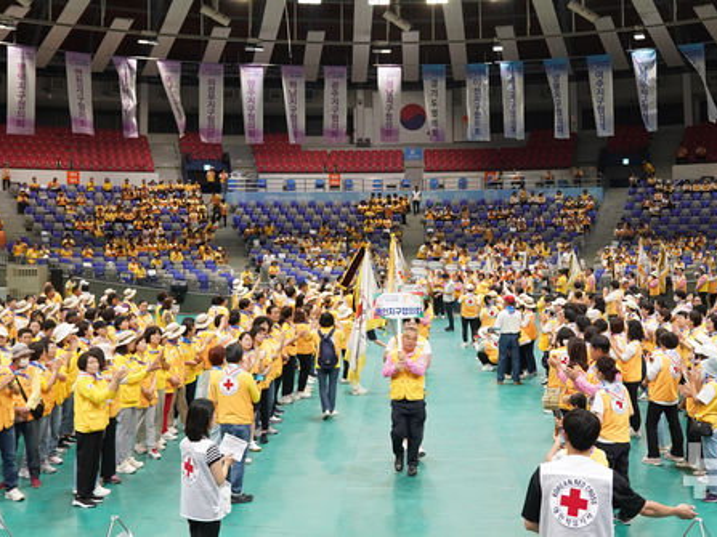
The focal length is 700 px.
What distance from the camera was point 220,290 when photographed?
2657 cm

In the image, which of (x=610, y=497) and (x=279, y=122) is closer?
(x=610, y=497)

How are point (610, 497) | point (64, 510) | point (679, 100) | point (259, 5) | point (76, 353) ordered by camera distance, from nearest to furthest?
point (610, 497), point (64, 510), point (76, 353), point (259, 5), point (679, 100)

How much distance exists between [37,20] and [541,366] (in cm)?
2514

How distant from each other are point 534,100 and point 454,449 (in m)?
35.6

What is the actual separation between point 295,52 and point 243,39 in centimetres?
559

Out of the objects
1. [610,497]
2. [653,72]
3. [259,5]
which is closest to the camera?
[610,497]

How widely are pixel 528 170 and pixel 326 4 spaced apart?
1465 centimetres

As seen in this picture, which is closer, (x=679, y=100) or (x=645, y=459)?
(x=645, y=459)

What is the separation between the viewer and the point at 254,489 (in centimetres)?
791

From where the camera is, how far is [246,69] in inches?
1162

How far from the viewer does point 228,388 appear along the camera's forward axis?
7196mm

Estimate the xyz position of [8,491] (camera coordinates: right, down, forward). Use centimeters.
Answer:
(-371, 237, 763)

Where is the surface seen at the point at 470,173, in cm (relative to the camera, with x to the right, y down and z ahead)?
(645, -542, 4010)

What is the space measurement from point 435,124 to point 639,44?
11.6 m

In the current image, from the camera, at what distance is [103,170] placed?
3769 centimetres

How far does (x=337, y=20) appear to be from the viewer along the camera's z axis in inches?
1350

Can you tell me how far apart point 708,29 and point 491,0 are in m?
9.45

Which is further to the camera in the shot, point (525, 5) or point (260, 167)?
point (260, 167)

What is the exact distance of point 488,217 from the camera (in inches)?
1322

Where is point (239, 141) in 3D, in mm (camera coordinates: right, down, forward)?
(-7074, -7578, 42394)

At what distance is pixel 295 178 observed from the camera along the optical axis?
39.8m

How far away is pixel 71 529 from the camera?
676 centimetres
